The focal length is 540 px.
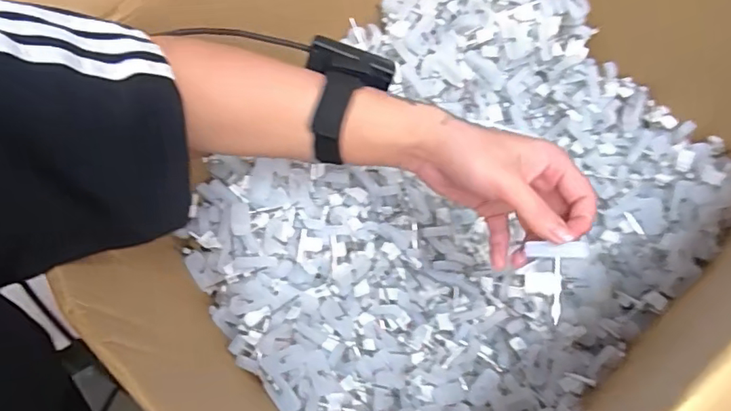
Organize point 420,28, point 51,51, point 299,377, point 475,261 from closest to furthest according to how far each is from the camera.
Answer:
point 51,51 < point 299,377 < point 420,28 < point 475,261

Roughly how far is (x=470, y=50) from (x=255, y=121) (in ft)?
1.055

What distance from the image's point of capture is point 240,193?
21.50 inches

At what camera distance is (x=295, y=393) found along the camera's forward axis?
1.642ft

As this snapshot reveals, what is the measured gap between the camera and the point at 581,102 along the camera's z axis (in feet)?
2.078

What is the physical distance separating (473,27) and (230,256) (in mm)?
364

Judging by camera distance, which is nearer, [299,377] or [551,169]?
[551,169]

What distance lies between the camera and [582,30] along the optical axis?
0.597 meters

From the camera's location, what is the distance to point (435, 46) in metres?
0.598

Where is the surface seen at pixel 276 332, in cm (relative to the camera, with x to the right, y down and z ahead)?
(-8.4, 12.0, 50.8)

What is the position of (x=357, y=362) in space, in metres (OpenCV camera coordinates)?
(-0.009, 0.158, 0.541)

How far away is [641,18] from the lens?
584 millimetres

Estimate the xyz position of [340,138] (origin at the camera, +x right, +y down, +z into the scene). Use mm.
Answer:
(-18, -49, 393)

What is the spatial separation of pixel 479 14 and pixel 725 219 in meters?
0.329

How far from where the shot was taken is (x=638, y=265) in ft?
1.936

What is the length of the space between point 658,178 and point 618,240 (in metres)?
0.079

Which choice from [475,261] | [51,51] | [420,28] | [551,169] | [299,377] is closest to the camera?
[51,51]

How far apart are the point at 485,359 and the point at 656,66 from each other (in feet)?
1.228

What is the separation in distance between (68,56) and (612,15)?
554mm

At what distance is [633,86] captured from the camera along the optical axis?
0.610 metres

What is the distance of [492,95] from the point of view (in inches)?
25.39

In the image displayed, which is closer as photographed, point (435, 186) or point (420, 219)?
point (435, 186)

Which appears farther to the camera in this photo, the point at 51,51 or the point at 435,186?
the point at 435,186
